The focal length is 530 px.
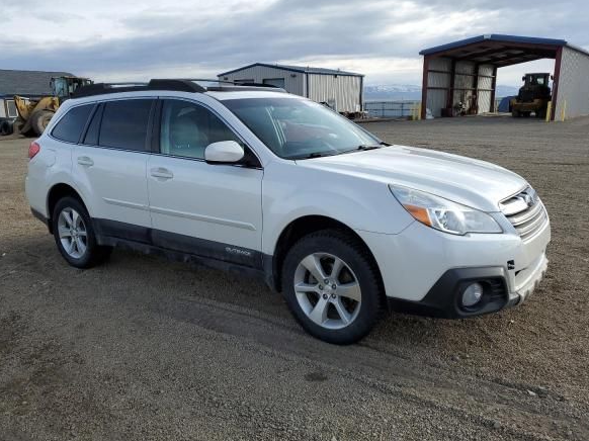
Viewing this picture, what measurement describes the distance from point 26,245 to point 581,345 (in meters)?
6.05

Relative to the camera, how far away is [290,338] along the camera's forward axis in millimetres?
3897

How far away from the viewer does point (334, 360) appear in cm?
355

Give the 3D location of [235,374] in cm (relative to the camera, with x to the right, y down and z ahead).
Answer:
(-38, 100, 342)

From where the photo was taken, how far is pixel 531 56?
41.5m

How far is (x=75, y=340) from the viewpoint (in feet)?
13.0

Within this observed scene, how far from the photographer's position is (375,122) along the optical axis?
35640 millimetres

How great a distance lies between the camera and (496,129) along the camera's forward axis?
25291 mm

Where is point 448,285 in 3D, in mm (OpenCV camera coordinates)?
(926, 392, 3200)

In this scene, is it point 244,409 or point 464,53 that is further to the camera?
point 464,53

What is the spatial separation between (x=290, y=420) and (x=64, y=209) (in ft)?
12.3

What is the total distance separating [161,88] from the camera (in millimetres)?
4719

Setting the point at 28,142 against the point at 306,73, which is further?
the point at 306,73

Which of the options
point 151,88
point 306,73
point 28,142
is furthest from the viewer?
point 306,73

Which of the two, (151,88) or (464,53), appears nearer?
(151,88)

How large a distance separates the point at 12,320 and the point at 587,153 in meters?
14.8

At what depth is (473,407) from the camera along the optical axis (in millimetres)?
3016

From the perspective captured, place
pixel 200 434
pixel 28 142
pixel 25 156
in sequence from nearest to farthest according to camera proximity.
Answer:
pixel 200 434, pixel 25 156, pixel 28 142

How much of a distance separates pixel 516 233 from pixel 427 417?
1320 mm

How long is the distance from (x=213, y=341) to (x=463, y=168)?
230 centimetres

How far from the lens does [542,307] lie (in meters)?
4.28

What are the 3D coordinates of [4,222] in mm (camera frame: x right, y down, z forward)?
(-4293, 22, 7818)

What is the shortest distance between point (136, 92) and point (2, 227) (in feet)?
12.9
